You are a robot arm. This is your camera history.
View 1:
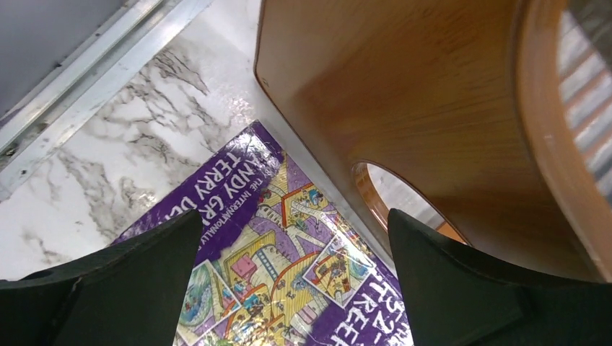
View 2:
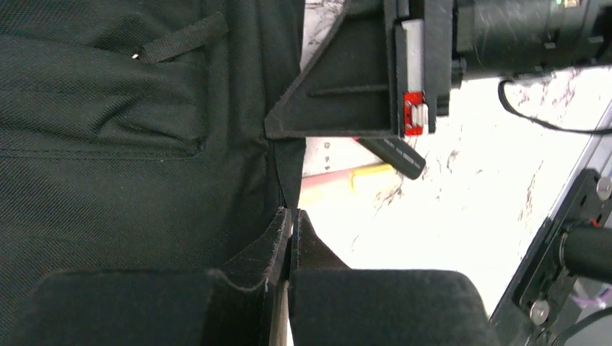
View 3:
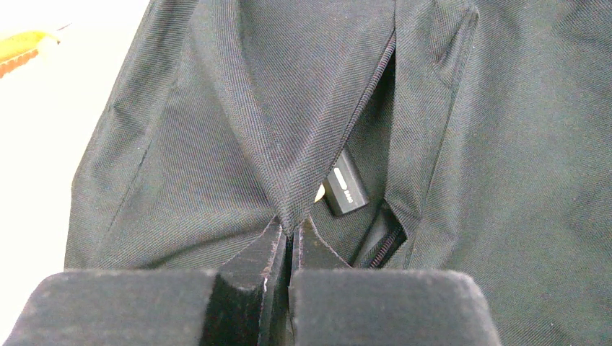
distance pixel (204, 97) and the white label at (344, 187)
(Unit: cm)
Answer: 11 centimeters
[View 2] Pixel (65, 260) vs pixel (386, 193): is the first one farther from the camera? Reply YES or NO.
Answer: NO
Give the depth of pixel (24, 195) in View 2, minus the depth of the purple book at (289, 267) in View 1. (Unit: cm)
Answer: -6 centimeters
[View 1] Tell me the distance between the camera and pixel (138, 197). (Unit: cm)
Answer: 21 centimeters
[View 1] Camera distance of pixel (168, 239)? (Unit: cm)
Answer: 11 centimeters
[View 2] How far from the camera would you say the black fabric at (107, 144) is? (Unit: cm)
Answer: 15 centimeters
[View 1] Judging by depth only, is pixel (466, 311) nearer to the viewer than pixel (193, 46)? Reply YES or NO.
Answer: YES
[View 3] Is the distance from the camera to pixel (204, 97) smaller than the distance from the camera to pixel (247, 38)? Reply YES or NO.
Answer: NO
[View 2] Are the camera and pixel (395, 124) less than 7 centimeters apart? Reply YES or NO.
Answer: NO
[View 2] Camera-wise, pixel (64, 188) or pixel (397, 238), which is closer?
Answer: Pixel (64, 188)
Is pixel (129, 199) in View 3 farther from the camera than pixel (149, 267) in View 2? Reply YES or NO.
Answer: YES
